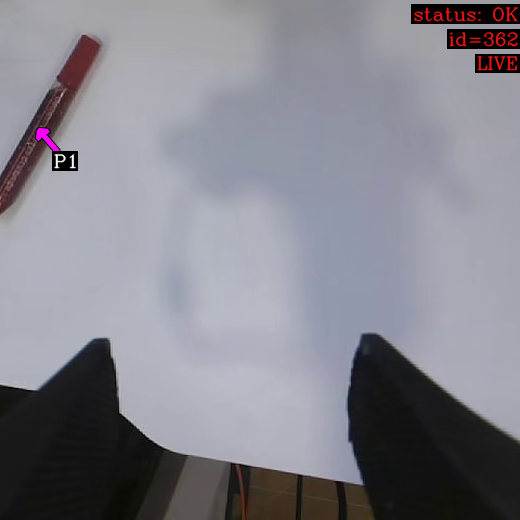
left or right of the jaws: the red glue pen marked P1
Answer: Measured against the claw, the red glue pen marked P1 lies left.
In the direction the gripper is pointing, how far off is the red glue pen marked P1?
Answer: Depth-wise, along the approach, the red glue pen marked P1 lies in front of the fingers by 0.230m.
